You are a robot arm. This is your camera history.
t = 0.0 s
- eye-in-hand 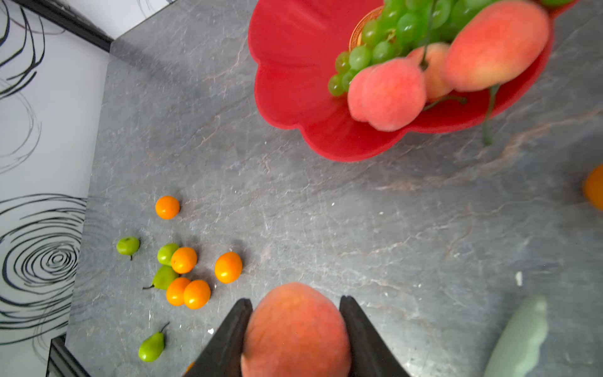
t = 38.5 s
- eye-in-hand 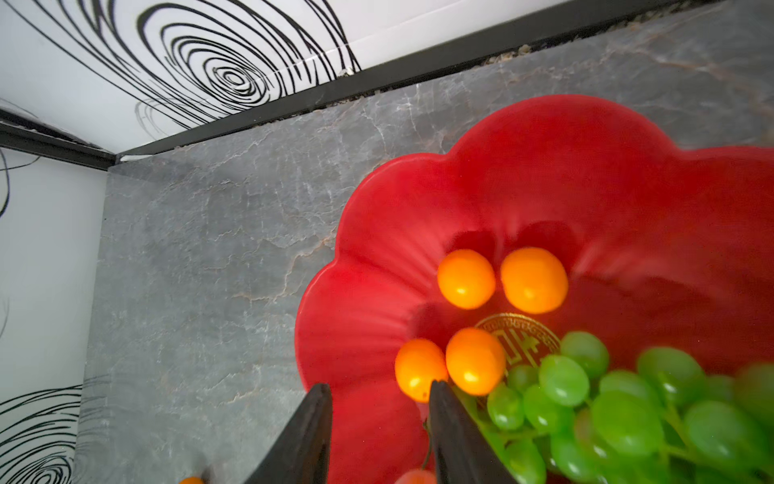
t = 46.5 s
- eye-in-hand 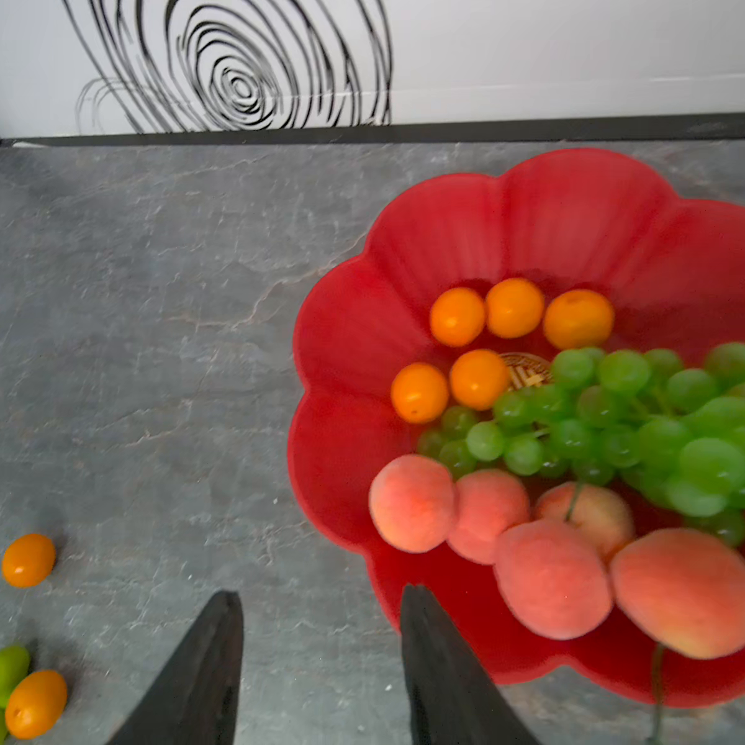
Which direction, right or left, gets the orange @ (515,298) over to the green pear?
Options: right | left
left
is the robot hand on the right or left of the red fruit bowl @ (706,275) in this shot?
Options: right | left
left
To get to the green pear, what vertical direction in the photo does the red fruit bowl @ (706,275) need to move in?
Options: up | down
down
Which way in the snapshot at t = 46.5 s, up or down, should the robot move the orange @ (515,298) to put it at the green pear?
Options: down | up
down
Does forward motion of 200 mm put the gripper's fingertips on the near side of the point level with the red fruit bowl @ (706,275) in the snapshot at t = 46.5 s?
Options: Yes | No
No
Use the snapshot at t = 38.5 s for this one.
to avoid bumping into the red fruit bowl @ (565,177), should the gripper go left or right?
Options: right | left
left
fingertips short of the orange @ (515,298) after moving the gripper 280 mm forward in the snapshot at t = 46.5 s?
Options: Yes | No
No
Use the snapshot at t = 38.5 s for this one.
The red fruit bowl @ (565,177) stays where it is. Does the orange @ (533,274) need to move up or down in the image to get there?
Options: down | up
up
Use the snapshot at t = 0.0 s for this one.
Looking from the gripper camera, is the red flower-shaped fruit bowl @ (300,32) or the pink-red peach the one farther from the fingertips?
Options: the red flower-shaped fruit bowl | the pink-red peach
the red flower-shaped fruit bowl
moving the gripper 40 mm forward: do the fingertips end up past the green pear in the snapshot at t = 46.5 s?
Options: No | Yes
No
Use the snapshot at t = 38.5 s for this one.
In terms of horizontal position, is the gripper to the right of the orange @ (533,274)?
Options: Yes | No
No
